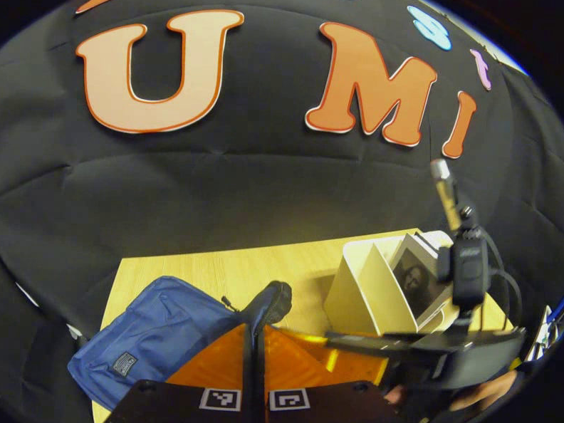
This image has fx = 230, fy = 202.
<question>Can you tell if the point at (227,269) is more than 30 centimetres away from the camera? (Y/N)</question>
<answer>Y</answer>
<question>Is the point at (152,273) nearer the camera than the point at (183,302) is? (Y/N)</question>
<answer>N</answer>
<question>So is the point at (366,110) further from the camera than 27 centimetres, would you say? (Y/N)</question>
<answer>Y</answer>
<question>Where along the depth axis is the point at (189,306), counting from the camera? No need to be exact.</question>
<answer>34 centimetres</answer>
